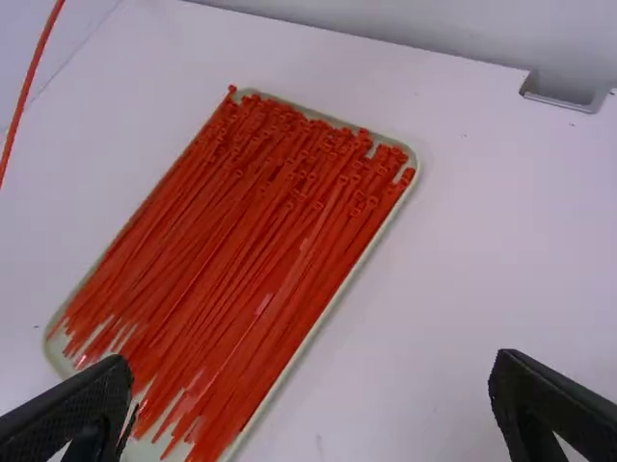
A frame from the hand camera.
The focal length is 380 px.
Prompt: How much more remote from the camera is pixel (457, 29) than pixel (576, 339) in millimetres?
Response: approximately 129 millimeters

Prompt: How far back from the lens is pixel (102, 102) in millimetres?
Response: approximately 569 millimeters

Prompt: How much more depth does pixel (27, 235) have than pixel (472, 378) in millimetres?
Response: approximately 230 millimeters

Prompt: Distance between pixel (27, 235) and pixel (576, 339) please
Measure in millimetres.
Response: approximately 612 millimeters

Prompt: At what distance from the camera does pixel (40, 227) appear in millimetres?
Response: approximately 496 millimeters

